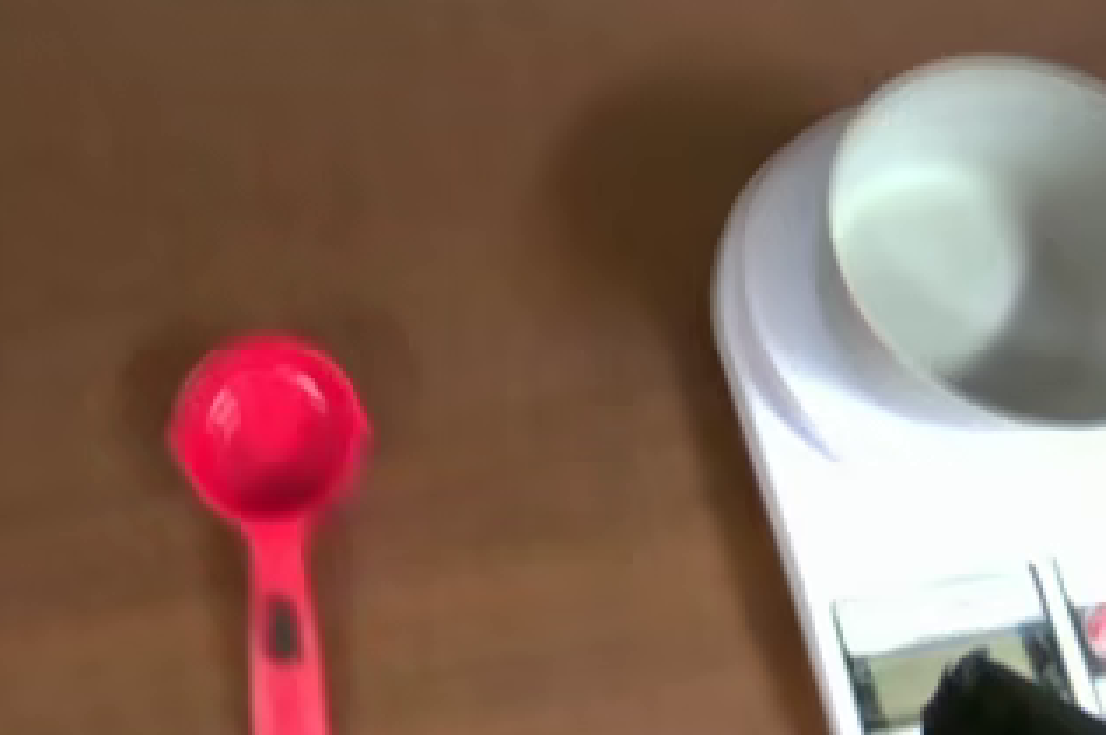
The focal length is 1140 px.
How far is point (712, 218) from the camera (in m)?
0.437
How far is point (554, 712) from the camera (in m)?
0.360
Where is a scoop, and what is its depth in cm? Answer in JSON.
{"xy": [264, 428], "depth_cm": 38.4}
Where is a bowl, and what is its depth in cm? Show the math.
Location: (1030, 243)
Opposite edges: (1036, 64), (1036, 421)
Size in the image = 421 - 64 = 357 px
True size ≈ 11.2 cm
Distance = focal length · true size / size in the image = 1140 · 11.2 / 357 = 35.8 cm
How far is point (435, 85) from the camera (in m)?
0.462
